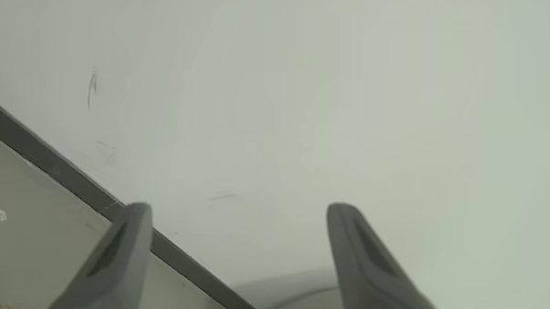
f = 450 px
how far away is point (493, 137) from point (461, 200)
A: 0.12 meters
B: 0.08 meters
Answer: A
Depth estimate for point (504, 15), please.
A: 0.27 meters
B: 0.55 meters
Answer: B
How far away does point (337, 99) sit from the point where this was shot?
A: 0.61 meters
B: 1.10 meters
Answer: A
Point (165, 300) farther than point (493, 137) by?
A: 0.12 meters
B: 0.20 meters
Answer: A
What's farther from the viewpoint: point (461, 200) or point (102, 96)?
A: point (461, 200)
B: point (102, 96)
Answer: A
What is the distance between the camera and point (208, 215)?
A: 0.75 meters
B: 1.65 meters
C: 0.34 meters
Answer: A
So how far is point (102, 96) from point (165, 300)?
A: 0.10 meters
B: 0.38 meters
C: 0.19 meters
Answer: B
